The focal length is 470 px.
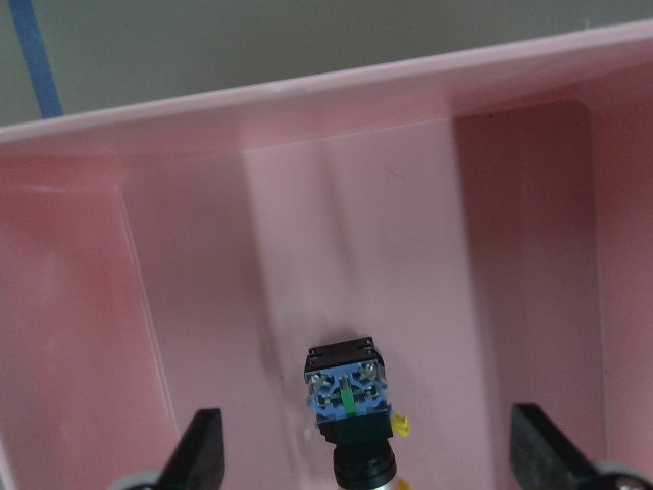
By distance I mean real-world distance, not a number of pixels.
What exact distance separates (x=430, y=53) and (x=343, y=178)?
6.7 centimetres

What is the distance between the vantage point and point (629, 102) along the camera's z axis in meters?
0.188

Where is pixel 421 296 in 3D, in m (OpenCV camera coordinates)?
(0.045, 0.024, 0.227)

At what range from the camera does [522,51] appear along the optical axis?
11.4 cm

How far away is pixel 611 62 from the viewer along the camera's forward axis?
14.3 centimetres

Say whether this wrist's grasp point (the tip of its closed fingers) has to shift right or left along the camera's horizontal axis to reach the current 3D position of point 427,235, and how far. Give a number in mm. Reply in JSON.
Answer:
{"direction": "right", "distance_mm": 34}

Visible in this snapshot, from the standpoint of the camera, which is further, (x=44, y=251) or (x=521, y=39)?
(x=521, y=39)

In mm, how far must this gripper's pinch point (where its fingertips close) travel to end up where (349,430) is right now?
51

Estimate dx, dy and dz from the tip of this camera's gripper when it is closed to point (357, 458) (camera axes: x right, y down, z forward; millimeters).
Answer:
(1, 36, 49)

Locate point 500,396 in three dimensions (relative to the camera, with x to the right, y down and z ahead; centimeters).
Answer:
(8.6, 7.5, 23.6)

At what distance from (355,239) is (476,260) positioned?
5.8cm

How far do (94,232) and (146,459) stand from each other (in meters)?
0.104

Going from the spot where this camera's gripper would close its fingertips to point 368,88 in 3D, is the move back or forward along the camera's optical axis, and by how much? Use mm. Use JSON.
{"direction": "back", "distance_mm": 40}

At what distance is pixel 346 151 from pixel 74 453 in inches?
6.26

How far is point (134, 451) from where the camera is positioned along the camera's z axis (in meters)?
0.203

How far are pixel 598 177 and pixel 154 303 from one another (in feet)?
0.708

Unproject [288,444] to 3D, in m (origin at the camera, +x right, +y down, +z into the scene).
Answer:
(-0.020, 0.101, 0.242)

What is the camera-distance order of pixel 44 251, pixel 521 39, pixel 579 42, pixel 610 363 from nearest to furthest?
pixel 579 42 → pixel 44 251 → pixel 521 39 → pixel 610 363

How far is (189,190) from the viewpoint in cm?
21.9

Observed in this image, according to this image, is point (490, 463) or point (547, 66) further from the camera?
point (490, 463)

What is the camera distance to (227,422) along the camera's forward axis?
0.786 ft

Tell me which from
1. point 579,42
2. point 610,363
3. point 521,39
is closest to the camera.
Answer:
point 579,42

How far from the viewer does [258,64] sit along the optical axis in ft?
0.695

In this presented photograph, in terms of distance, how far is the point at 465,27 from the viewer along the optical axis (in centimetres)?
20.8

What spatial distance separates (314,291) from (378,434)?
0.229 ft

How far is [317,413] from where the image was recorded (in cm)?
21.1

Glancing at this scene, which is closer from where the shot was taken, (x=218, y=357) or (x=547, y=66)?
(x=547, y=66)
